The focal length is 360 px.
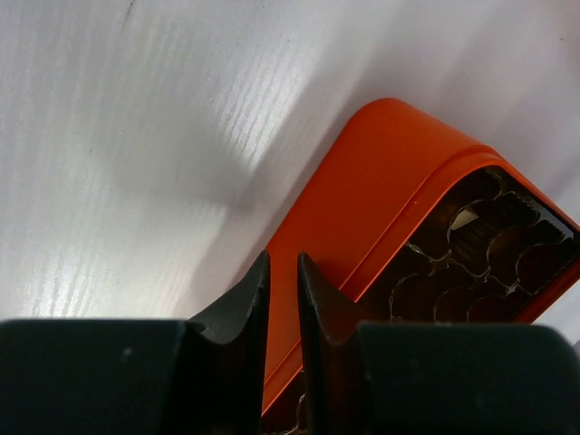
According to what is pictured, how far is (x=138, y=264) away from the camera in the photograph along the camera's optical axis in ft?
0.505

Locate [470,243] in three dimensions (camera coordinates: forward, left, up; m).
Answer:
(0.194, -0.099, -0.013)

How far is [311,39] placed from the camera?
12.9 centimetres

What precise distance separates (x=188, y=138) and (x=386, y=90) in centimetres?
8.7

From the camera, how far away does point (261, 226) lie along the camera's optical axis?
17.0cm

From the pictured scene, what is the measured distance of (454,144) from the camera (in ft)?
0.387

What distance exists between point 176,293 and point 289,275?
0.058 metres

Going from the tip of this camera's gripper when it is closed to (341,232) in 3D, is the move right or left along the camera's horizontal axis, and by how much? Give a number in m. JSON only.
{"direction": "right", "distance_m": 0.023}

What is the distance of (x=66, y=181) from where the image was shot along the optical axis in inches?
4.84

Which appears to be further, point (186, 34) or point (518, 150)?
point (518, 150)

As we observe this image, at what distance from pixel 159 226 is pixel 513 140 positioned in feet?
0.675

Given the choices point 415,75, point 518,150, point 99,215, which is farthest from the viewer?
point 518,150

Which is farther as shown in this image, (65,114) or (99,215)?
(99,215)

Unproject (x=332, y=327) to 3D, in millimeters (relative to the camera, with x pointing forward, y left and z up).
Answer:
(75, -9, -23)

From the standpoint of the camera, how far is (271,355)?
15.5cm

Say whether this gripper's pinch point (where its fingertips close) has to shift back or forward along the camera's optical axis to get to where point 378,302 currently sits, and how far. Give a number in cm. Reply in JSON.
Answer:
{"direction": "forward", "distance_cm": 4.4}

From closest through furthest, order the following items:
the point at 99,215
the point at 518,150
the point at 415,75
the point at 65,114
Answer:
the point at 65,114 < the point at 99,215 < the point at 415,75 < the point at 518,150

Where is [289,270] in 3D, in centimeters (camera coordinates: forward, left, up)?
(16.0, 0.1, -2.3)

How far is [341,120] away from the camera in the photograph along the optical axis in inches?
6.08

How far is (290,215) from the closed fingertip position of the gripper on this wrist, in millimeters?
28

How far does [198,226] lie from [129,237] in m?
0.028

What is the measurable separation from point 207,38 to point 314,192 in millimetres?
74

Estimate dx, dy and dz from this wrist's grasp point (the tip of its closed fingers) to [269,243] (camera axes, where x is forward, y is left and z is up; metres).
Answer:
(0.028, 0.007, 0.006)

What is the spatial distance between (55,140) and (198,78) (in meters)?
0.051

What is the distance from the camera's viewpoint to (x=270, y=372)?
0.153m

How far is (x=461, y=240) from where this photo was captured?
193 millimetres

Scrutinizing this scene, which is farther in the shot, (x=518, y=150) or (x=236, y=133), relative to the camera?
(x=518, y=150)
